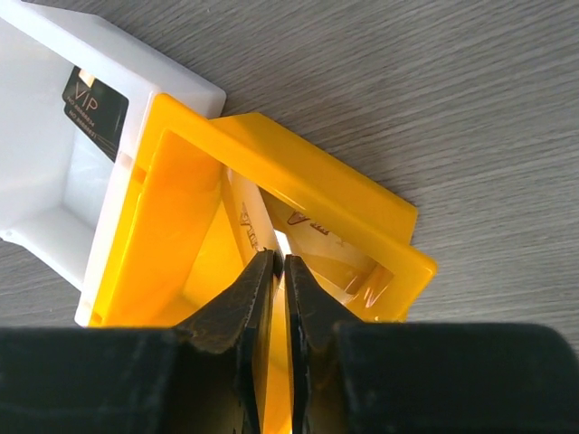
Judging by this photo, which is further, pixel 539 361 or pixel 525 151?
pixel 525 151

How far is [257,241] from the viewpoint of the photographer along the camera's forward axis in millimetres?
157

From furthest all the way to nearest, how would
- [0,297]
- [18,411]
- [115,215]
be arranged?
[0,297] > [115,215] > [18,411]

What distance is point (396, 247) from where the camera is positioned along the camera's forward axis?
5.15 inches

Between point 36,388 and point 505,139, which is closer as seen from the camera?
point 36,388

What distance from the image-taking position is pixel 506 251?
192 millimetres

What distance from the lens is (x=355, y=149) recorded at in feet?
0.67

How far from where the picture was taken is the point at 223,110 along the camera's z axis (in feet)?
0.74

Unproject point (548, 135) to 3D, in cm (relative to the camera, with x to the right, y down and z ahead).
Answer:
(11.3, -3.6, 17.1)

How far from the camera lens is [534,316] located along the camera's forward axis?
0.20 meters

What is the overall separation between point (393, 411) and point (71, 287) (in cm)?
36.2

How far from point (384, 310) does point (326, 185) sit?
0.190ft

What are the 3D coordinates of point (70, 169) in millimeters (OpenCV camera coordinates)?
(-160, -35, 281)

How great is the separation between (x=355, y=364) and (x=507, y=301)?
0.20m

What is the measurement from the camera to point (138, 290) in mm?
217

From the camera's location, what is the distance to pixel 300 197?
0.454ft

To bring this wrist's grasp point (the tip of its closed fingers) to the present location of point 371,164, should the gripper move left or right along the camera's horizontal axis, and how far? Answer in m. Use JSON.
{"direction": "right", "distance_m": 0.048}

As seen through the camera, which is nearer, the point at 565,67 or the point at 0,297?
the point at 565,67

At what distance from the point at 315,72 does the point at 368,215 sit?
84mm

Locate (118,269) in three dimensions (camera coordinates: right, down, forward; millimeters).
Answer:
(-82, 25, 187)

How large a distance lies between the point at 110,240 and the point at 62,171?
0.13m

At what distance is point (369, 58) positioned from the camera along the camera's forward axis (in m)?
0.19

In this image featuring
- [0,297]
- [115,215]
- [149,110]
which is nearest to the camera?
[149,110]

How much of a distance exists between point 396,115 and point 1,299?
0.41 meters

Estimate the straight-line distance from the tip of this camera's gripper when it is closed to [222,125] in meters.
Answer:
0.06

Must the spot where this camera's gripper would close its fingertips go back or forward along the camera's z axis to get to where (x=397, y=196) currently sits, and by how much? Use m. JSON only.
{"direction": "forward", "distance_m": 0.053}

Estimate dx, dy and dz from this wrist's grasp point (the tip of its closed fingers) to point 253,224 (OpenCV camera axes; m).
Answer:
(-0.009, -0.014, 0.011)
